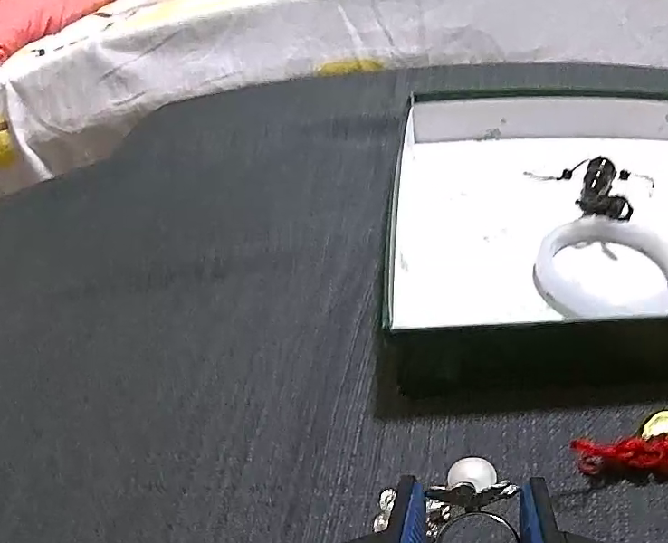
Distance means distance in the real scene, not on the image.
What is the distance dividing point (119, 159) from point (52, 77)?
0.376m

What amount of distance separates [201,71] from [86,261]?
14.86 inches

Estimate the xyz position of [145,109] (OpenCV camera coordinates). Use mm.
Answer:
(-245, -206, 658)

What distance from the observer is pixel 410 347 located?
18.4 cm

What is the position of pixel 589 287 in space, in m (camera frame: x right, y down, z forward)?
(0.111, 0.005, 0.227)

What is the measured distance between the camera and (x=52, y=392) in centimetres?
24.7

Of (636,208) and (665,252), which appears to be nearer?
(665,252)

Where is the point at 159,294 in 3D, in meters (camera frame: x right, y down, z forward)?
(-0.092, 0.009, 0.284)

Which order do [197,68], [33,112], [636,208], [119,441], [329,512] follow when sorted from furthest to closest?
[33,112] > [197,68] > [636,208] > [119,441] > [329,512]

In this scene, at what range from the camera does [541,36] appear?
1.711 feet

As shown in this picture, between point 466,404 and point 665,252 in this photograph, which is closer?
point 466,404

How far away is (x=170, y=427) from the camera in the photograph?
21.4cm

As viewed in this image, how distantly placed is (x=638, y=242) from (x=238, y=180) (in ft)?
0.810

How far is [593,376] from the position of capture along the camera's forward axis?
0.182 m

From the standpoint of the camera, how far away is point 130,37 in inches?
25.41

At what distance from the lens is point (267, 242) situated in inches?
11.80

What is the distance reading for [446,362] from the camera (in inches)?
7.36

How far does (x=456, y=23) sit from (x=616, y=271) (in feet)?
1.339

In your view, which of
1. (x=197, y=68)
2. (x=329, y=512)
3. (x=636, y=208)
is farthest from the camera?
(x=197, y=68)

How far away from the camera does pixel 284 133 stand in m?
0.413

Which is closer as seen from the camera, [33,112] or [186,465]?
[186,465]

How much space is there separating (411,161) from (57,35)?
0.908 meters

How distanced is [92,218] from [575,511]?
35.4 centimetres
